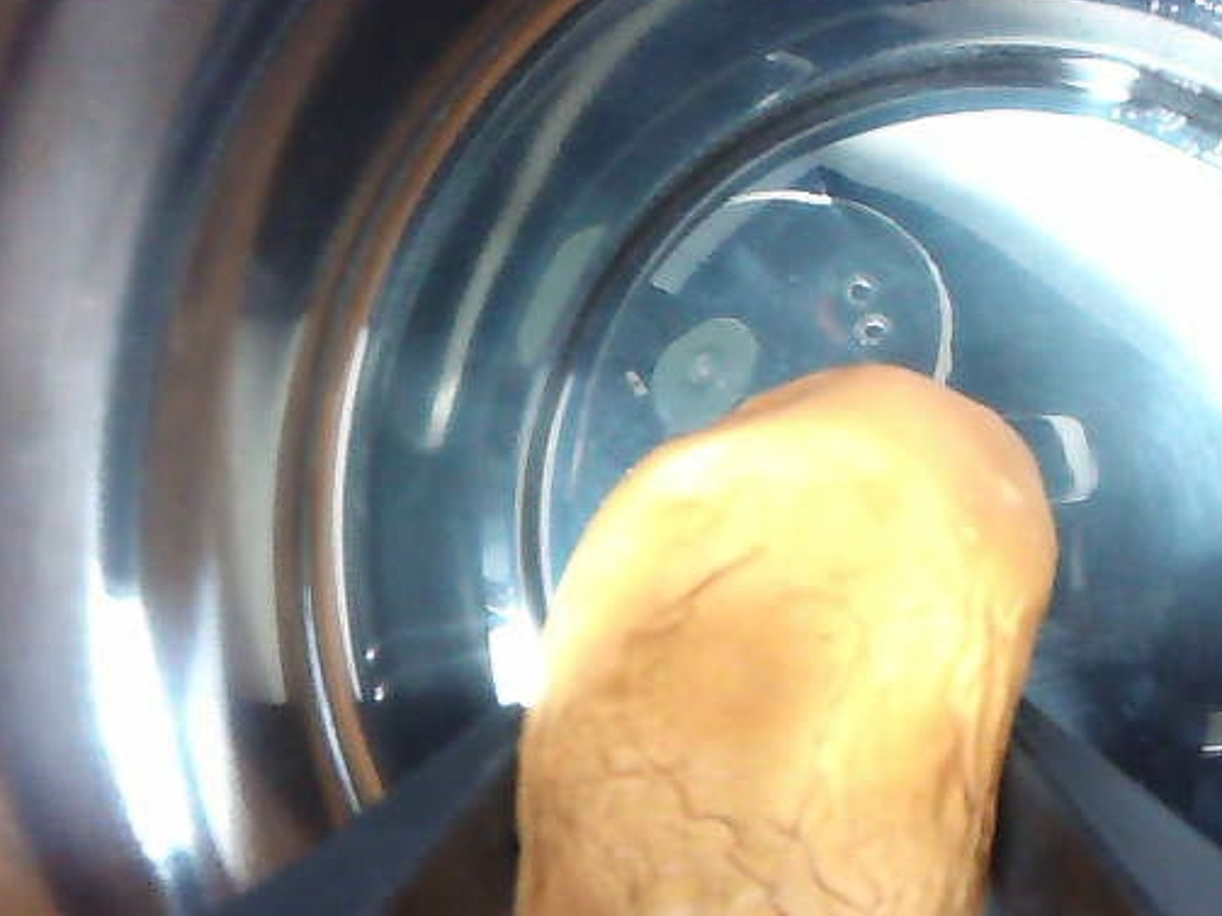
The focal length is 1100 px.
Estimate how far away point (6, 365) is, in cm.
11.9
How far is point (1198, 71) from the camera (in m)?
0.144
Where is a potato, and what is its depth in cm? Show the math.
Pixel: (798, 608)
Edge pixels: (550, 678), (997, 771)
Apparent size = sqrt((997 - 550)^2 + (771 - 678)^2) = 457 px
Actual size: about 4.1 cm
Depth = focal length * actual size / apparent size = 1100 * 4.1 / 457 = 9.9 cm
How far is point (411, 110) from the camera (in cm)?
14.5
